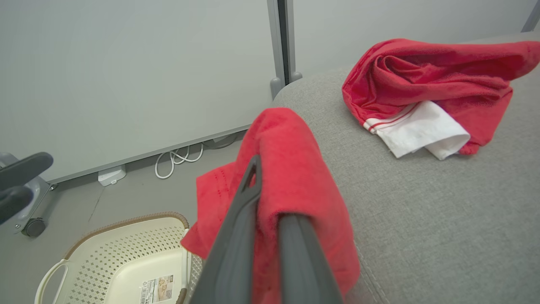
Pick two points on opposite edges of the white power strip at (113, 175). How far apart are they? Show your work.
True span ~ 10.3 cm
Edge pixels: (98, 180), (125, 172)
Apparent span = sqrt((125 - 98)**2 + (180 - 172)**2) = 28 px
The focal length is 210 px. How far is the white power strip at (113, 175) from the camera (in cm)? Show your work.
Distance = focal length * true span / apparent span = 210 * 10.3 / 28 = 77.2 cm
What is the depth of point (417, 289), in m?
0.158
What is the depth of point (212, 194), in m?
0.114
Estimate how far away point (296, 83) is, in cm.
44.8
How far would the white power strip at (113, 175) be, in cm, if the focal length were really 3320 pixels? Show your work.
Distance = focal length * true span / apparent span = 3320 * 10.3 / 28 = 1221.3 cm
